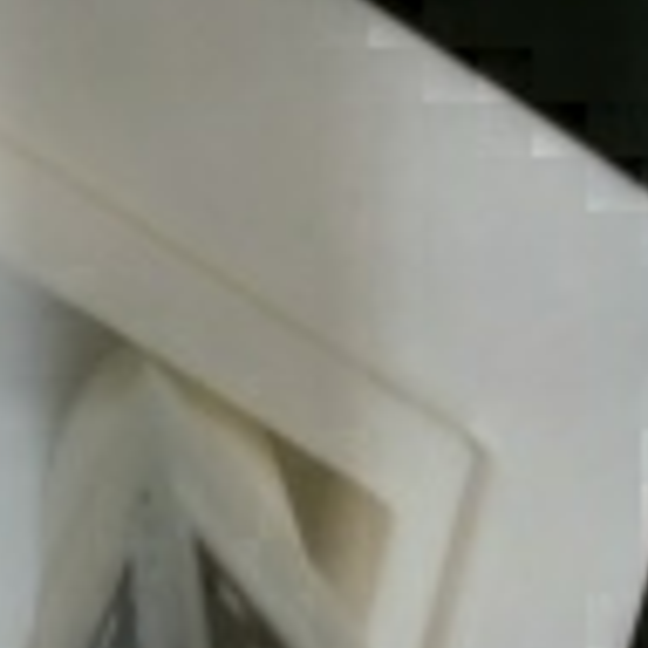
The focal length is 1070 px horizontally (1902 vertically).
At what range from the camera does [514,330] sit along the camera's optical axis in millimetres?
124

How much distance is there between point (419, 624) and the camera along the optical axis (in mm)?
125

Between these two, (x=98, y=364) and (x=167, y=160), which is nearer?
(x=167, y=160)

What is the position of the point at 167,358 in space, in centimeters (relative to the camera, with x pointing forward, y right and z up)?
(11.7, -1.7, -0.2)

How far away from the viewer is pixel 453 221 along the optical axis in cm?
12.1

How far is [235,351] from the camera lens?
0.118 metres

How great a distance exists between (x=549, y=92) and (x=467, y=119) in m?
0.033

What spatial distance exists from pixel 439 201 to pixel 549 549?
27mm

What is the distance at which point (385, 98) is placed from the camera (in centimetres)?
11.8

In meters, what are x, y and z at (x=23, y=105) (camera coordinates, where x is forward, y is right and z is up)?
(0.111, -0.031, 0.013)

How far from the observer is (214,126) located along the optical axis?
0.115 m

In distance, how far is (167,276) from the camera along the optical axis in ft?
0.380

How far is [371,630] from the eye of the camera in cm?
12.4

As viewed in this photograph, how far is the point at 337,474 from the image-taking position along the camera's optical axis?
127mm

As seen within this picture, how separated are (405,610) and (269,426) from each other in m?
0.020

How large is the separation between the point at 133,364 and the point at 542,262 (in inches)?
1.84

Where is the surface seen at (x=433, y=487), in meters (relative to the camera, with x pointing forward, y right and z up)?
(0.124, 0.012, -0.010)

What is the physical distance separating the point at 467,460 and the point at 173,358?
34 mm
